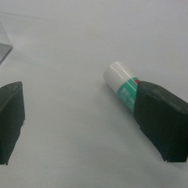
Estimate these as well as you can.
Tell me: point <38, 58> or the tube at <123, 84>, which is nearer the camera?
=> the tube at <123, 84>
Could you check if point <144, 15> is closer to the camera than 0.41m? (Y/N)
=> Y
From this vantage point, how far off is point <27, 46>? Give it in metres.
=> 0.231m
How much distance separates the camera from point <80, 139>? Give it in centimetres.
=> 16.1cm
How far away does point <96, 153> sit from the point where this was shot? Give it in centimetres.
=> 15.5cm
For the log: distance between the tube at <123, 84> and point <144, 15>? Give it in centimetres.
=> 14.7cm
